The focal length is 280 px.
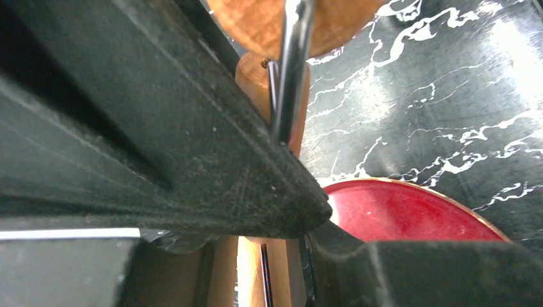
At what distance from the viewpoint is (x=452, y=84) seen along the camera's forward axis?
269mm

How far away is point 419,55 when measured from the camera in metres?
0.29

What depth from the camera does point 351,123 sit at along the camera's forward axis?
32.9 centimetres

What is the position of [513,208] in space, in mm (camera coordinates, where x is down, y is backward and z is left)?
(47, -242, -219)

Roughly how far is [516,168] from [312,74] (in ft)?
0.76

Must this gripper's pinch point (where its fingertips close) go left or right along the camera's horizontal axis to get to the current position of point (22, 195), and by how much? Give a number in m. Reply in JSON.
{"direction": "left", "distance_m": 0.047}

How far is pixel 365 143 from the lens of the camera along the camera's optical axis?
319 mm

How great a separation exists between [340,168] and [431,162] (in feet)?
0.32

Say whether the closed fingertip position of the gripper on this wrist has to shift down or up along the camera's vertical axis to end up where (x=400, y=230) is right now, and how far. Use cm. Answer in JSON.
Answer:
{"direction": "down", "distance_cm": 6.1}

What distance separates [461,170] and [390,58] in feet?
0.45

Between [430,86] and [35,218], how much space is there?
323 mm

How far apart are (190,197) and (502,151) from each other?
0.30m

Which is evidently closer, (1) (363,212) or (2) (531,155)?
(2) (531,155)

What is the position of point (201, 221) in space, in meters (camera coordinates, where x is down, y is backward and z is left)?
(0.014, -0.061, 0.014)

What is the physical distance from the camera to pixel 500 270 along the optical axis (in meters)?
0.03

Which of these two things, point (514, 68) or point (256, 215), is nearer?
point (256, 215)

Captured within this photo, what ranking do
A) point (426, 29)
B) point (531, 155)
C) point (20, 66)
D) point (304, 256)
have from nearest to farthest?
point (20, 66) → point (304, 256) → point (531, 155) → point (426, 29)

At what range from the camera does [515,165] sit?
24.2 cm

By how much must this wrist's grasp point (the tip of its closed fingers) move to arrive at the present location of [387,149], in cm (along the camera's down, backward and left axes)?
(-2.5, -15.6, -13.6)

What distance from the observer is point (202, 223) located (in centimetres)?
6.1

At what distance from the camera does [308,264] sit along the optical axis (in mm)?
62

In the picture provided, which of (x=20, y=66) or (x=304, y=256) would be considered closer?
(x=20, y=66)

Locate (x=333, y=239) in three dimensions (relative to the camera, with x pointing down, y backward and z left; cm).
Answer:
(2.3, -7.5, -1.8)

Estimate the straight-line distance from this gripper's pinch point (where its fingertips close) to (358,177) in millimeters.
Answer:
206

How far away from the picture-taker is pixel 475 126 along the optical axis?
25.9cm

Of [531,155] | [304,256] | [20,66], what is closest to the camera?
[20,66]

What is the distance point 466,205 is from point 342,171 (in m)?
0.13
